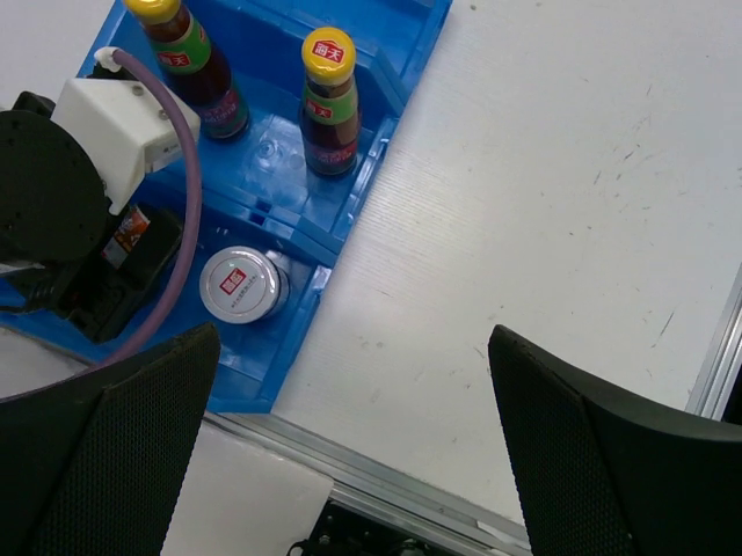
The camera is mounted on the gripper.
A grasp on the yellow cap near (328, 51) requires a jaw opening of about 0.032m.
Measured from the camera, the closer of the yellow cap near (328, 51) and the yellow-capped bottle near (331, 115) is the yellow cap.
